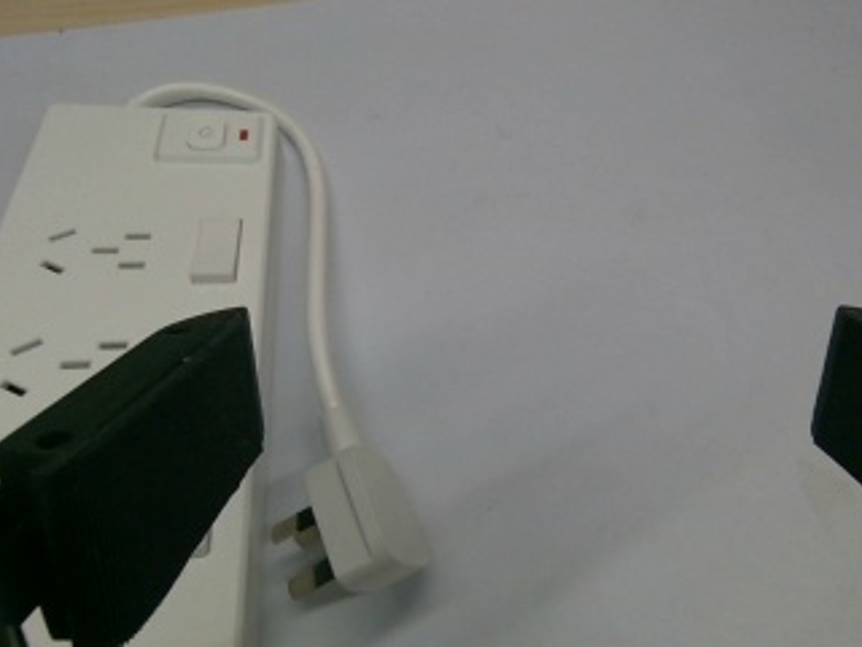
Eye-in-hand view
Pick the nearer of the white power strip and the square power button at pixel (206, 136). The white power strip is the nearer one.
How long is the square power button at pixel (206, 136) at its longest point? About 3.7 cm.
